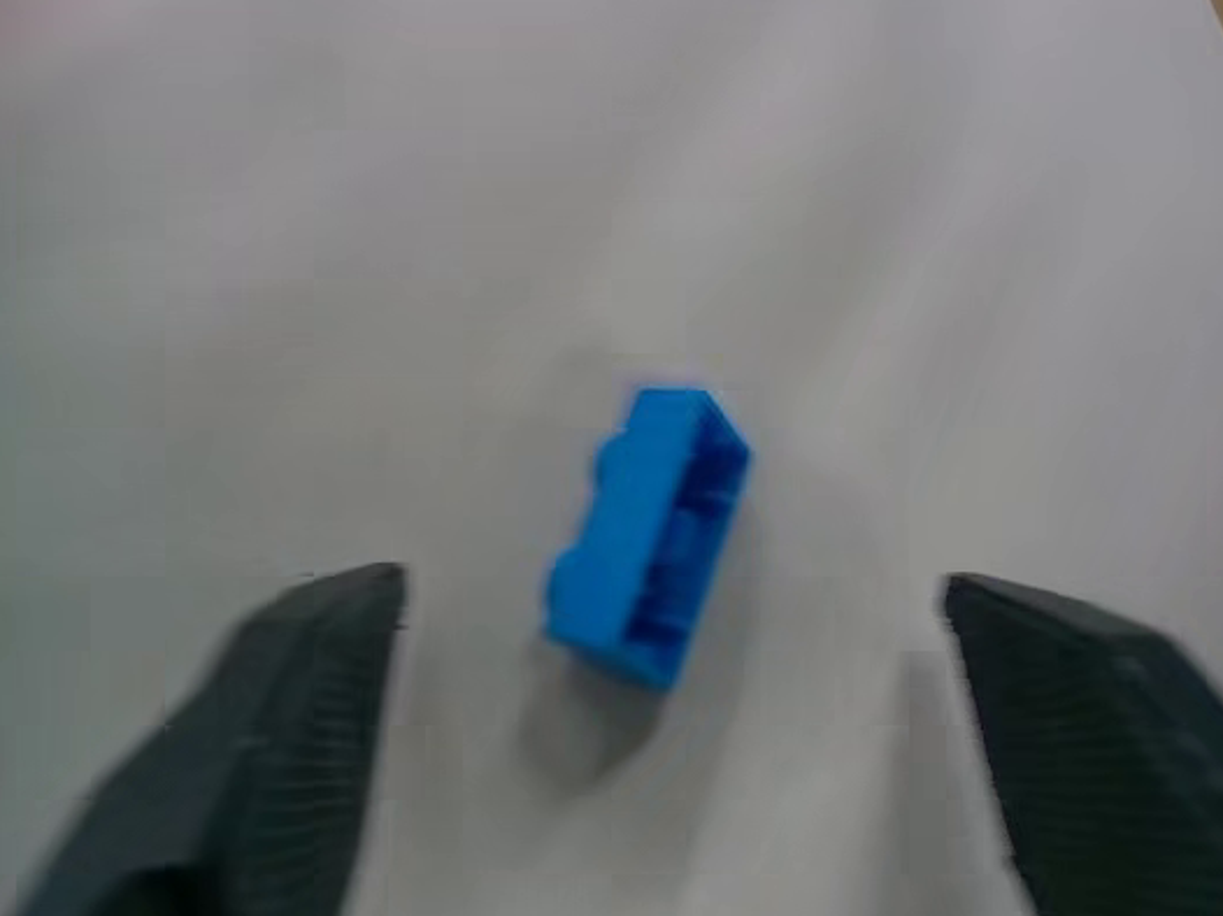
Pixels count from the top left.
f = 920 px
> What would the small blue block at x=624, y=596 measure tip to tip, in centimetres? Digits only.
3.4
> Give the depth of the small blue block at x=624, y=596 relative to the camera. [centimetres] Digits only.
10.0
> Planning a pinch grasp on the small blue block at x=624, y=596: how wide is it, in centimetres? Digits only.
1.6
